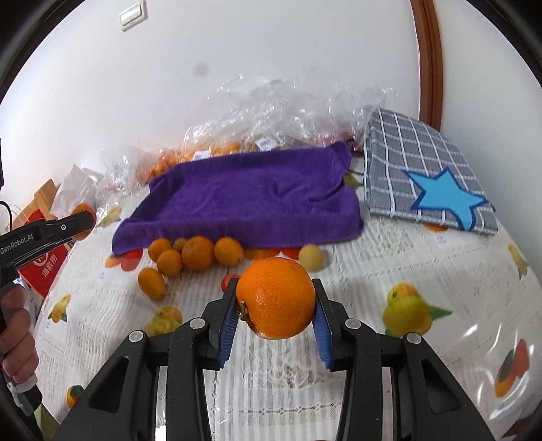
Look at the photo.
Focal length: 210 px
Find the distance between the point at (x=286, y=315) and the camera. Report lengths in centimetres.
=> 8.5 centimetres
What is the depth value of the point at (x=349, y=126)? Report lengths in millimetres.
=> 358 millimetres
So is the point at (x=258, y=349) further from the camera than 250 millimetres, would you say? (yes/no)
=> no
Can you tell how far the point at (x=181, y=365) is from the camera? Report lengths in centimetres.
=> 5.1 centimetres
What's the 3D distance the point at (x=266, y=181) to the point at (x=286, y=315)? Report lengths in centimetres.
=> 29.1 centimetres
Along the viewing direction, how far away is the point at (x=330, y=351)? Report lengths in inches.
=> 2.5 inches
